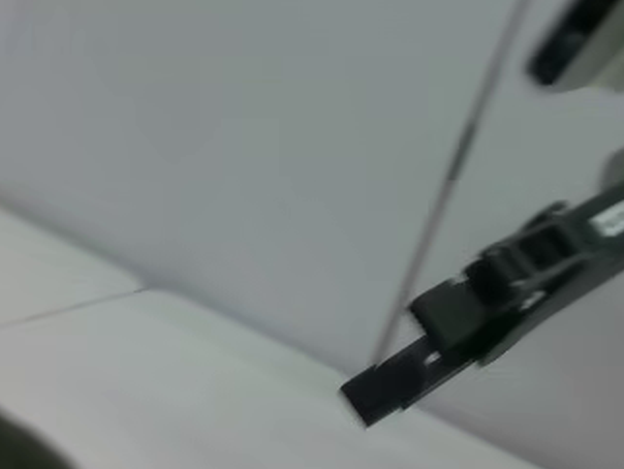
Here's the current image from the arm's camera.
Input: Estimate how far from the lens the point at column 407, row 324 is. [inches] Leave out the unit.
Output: 33.2
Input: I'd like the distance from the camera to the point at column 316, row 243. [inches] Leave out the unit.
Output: 33.8
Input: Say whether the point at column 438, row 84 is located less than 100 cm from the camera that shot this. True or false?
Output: True
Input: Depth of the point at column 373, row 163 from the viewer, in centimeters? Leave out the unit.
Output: 84.1
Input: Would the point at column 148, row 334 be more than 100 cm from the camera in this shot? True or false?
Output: False
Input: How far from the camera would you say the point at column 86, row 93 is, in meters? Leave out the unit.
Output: 0.906
